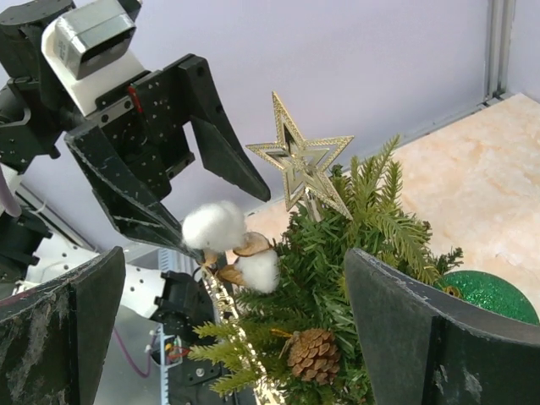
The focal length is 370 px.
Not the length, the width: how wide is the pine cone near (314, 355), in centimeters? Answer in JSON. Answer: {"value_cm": 3.3}
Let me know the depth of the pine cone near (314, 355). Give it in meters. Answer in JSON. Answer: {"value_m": 0.249}
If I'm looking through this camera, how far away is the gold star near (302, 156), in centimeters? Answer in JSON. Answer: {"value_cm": 23.5}
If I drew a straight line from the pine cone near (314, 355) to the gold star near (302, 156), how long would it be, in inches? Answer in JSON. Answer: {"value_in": 5.3}
